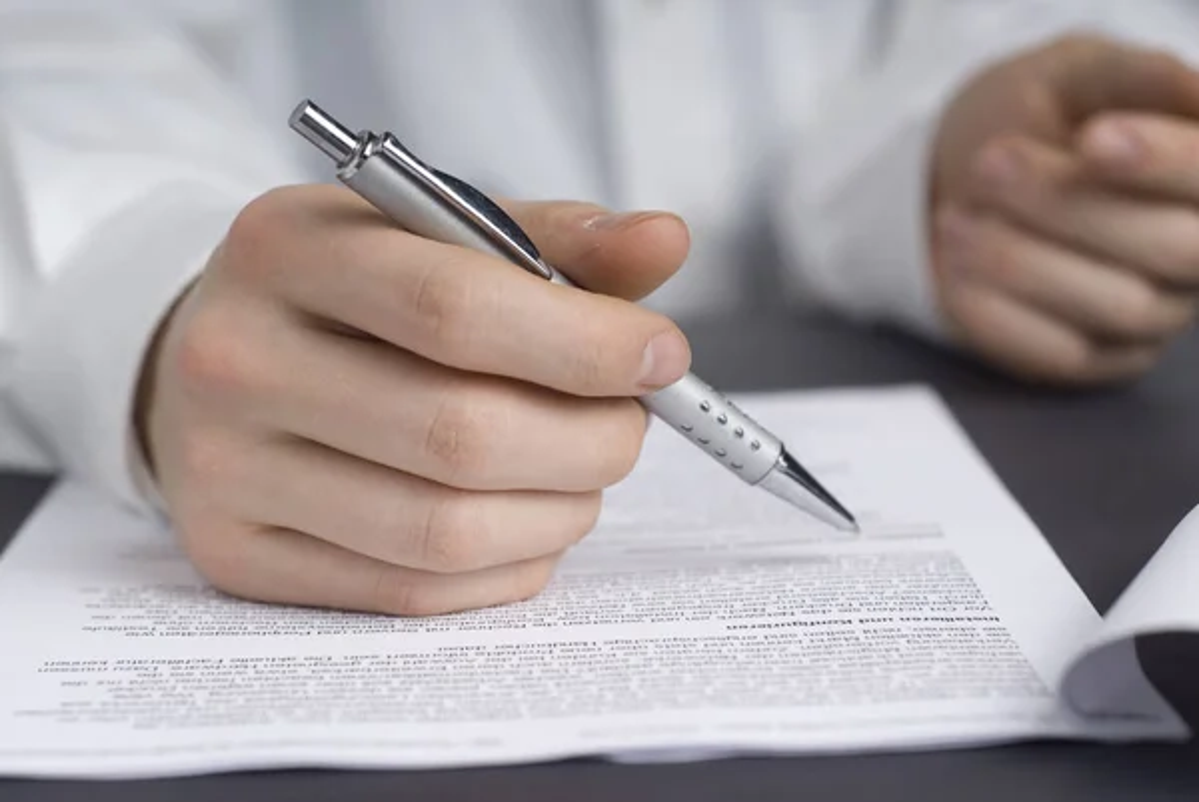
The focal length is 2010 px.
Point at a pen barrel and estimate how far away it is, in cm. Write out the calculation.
Position in the image: (666, 403)
Edges: (354, 163), (770, 467)
Size in pixels = √((770 - 354)² + (467 - 163)²) = 515 px
Actual size ≈ 10.1 cm
Depth = focal length × actual size / size in pixels = 2010 × 10.1 / 515 = 39.4 cm
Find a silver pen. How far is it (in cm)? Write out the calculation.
Position in the image: (506, 241)
Edges: (302, 105), (854, 529)
Size in pixels = √((854 - 302)² + (529 - 105)²) = 696 px
Actual size ≈ 13.0 cm
Depth = focal length × actual size / size in pixels = 2010 × 13.0 / 696 = 37.5 cm
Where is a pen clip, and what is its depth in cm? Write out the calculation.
Position in the image: (470, 207)
Edges: (380, 137), (556, 275)
Size in pixels = √((556 - 380)² + (275 - 137)²) = 224 px
Actual size ≈ 4.2 cm
Depth = focal length × actual size / size in pixels = 2010 × 4.2 / 224 = 37.7 cm
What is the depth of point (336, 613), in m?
0.40
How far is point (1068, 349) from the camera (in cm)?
54.5
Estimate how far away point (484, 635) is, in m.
0.38
